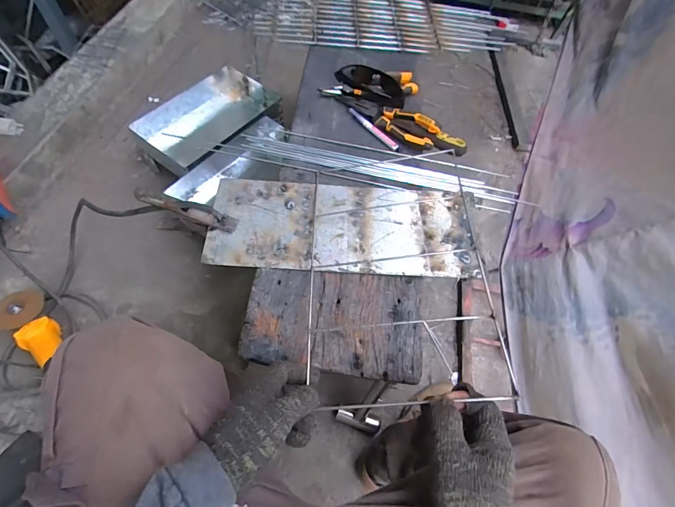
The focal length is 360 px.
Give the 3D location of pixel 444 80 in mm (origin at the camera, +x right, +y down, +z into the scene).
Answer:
(431, -696, 1434)

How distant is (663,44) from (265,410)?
4.240ft

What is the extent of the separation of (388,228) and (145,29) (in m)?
1.246

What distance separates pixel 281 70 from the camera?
136.9 cm

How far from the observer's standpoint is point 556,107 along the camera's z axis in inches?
45.48

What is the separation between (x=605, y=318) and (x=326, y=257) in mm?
566

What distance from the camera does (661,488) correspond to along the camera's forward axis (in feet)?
1.784

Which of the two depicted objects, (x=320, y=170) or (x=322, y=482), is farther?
(x=322, y=482)

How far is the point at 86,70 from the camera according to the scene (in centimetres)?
112.1

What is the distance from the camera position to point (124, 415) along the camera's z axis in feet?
1.121

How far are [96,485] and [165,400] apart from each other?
82 millimetres

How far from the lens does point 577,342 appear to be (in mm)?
692

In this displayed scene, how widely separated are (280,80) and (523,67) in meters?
1.029

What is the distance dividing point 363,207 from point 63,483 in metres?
0.479

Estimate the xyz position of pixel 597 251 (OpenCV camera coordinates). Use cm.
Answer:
(53.3, -0.4, 72.9)

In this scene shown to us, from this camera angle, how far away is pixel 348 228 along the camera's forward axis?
566mm

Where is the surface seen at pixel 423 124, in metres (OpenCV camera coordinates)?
(0.156, -0.233, 0.644)

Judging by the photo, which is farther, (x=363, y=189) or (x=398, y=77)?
(x=398, y=77)

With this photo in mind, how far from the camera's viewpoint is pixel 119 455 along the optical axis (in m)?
0.329

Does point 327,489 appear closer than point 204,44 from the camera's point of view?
Yes

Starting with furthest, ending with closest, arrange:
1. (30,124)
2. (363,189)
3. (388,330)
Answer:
(30,124), (363,189), (388,330)

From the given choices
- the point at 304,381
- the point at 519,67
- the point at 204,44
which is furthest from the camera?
the point at 519,67

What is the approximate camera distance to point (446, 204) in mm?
595
